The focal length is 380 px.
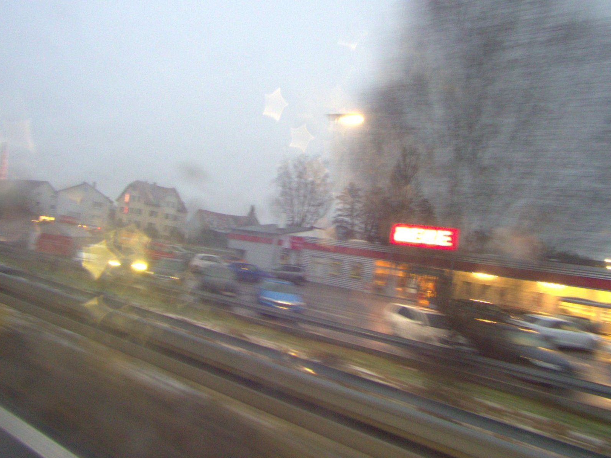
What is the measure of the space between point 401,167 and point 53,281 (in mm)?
18533

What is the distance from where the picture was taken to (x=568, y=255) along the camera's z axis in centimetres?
523

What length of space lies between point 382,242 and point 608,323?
33.4 m

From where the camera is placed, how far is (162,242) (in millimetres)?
35157

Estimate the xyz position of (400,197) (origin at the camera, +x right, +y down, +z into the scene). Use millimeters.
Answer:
(1139, -359, 4638)

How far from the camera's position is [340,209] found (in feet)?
19.2

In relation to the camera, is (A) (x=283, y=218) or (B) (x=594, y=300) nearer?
(B) (x=594, y=300)

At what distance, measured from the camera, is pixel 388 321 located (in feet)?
53.0

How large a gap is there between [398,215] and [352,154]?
1.33 meters

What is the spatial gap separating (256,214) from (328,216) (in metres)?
56.4

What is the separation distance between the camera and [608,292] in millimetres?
30440

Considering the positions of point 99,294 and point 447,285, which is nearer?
point 447,285

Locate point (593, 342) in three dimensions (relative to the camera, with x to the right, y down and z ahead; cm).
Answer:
(1432, 547, 1953)

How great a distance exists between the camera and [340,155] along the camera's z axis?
19.3ft

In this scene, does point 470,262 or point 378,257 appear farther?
point 378,257

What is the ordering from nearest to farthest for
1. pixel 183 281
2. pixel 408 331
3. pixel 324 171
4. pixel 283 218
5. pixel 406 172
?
pixel 406 172 → pixel 324 171 → pixel 408 331 → pixel 183 281 → pixel 283 218

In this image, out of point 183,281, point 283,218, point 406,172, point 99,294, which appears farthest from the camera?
point 283,218

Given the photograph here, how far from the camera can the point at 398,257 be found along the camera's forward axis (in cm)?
563

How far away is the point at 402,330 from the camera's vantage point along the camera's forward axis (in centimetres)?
1483

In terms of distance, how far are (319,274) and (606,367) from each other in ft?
41.8

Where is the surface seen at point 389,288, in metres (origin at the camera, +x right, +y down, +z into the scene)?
(1.15, 0.79, 5.25)

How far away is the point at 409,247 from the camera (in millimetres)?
5231

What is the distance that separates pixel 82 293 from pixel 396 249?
51.1ft
